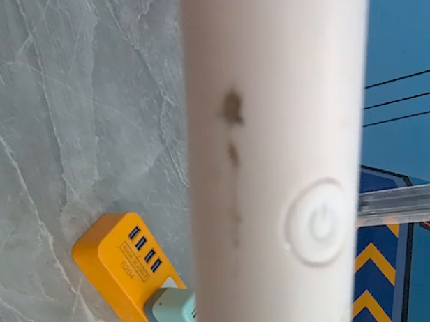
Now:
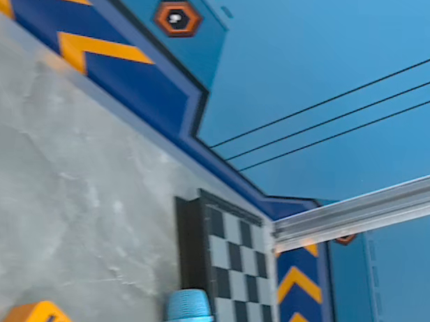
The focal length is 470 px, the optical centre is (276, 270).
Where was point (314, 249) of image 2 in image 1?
[397, 229]
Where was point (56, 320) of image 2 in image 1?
[140, 233]
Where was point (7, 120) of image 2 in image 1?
[124, 34]
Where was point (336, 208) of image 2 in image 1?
[429, 189]
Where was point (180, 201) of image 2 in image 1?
hidden
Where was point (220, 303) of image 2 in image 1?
hidden
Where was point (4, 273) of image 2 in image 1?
[100, 179]
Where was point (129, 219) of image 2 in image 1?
hidden
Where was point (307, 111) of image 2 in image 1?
[417, 76]
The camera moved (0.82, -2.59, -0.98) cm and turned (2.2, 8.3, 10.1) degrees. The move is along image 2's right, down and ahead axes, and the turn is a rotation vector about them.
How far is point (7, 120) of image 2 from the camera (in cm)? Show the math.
In image 1: (124, 34)
Lens distortion: small, but non-square pixels can throw off triangulation
Estimated depth ≈ 38.6 cm
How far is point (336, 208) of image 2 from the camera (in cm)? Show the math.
In image 1: (429, 189)
Lens distortion: small, but non-square pixels can throw off triangulation
Estimated depth ≈ 82.5 cm
